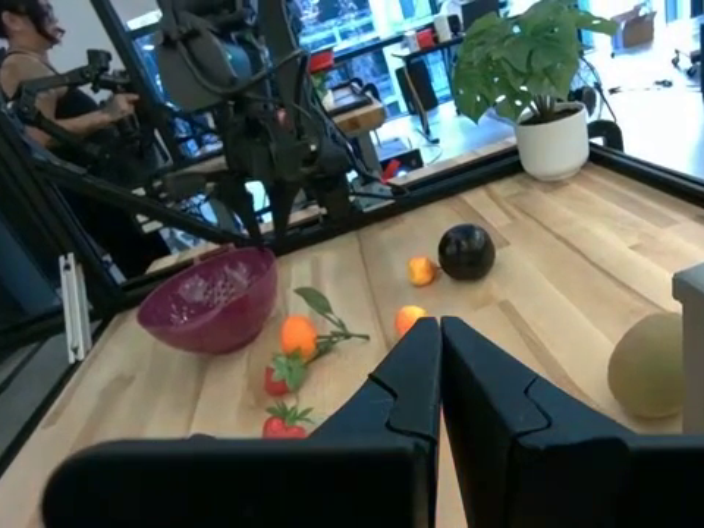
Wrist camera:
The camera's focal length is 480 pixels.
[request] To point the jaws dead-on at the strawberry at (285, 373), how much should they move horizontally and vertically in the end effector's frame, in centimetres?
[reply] Move the gripper 11.1 centimeters to the left and 17.9 centimeters down.
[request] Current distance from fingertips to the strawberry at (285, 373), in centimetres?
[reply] I estimate 33.2 centimeters.
